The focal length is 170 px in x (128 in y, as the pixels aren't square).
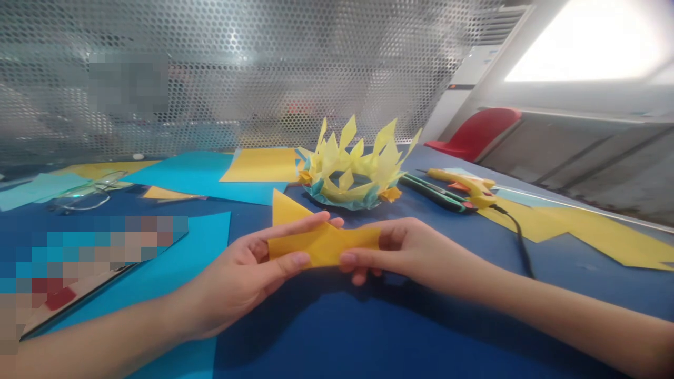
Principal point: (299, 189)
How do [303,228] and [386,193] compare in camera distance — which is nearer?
[303,228]

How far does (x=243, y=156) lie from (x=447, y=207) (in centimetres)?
43.4

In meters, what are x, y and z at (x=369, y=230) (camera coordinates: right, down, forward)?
(0.066, 0.052, 0.157)

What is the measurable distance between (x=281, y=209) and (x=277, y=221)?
0.016 metres

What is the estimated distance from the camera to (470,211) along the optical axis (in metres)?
0.254

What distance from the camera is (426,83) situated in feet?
1.449

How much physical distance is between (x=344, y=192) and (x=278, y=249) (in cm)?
14.5

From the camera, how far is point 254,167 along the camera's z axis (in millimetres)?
372

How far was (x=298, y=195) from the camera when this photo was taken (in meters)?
0.300

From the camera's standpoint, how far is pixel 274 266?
127 mm

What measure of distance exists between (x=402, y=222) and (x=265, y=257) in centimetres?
13.3

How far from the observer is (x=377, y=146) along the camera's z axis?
0.287 metres

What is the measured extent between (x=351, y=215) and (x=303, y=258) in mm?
139

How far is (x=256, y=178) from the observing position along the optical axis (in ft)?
1.092

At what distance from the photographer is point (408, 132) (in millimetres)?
537

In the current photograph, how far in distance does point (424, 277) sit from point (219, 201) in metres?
0.287

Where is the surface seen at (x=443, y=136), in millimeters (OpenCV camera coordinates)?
(2006, -975, 2293)

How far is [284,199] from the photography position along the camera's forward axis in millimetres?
170

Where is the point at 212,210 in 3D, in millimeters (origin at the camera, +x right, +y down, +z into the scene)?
(-136, 44, 260)
